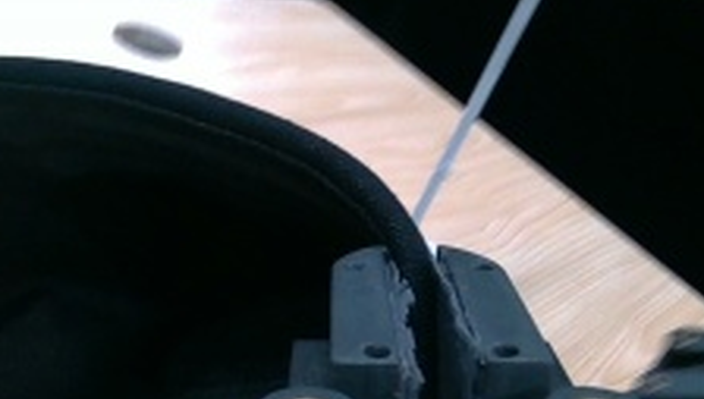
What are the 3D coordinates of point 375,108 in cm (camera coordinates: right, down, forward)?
(1.9, -7.1, 55.5)

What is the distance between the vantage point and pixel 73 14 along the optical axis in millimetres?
491

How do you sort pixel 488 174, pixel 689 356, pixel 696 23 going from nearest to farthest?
pixel 689 356, pixel 488 174, pixel 696 23

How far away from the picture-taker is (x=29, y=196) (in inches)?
6.48

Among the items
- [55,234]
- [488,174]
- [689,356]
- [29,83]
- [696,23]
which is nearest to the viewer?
[29,83]

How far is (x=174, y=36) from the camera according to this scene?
1.722 ft

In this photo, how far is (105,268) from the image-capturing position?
0.179 metres

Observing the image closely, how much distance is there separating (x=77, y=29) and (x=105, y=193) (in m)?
0.356

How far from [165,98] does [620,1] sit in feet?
3.985

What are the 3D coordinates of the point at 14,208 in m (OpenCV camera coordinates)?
(-0.082, 0.002, 0.165)

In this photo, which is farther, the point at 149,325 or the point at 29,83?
the point at 149,325

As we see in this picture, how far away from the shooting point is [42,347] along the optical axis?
181mm

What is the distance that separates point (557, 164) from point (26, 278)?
122.7 cm

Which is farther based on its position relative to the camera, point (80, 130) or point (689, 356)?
point (689, 356)

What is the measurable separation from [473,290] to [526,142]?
1292 mm

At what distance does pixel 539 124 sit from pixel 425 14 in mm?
373

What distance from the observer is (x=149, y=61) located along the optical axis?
0.477m

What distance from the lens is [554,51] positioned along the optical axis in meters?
1.274

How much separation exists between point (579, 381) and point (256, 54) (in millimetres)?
346

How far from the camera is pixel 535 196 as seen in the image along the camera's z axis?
0.538 meters

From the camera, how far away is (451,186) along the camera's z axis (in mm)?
497

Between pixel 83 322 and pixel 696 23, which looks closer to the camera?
pixel 83 322

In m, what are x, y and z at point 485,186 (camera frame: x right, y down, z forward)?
(0.100, -0.008, 0.517)
